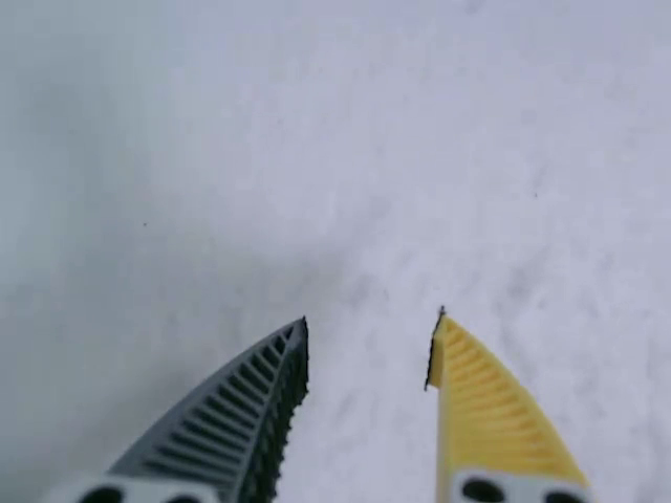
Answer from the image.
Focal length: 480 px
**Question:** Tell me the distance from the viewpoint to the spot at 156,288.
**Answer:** 153mm

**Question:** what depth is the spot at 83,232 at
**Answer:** 155mm

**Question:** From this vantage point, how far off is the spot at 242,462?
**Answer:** 81mm

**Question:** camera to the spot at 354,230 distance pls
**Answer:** 158mm

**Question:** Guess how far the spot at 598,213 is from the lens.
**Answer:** 164mm

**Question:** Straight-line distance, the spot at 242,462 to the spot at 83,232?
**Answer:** 107mm

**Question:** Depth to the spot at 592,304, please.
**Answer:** 158mm

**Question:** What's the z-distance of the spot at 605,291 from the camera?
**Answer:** 159mm

